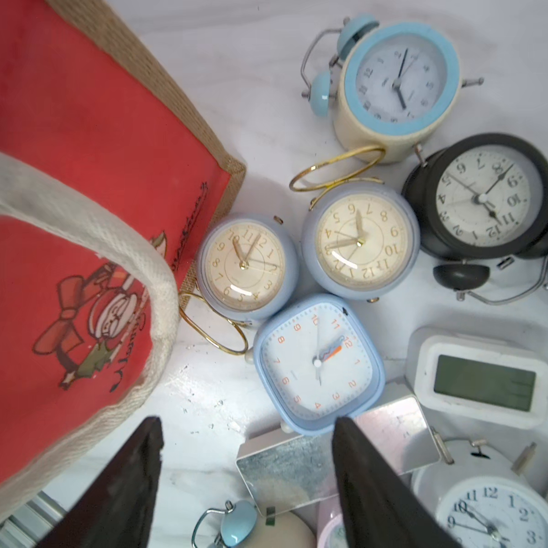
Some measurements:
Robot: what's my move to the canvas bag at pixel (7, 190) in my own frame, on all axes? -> Left 71 mm, up 65 mm, forward 27 mm
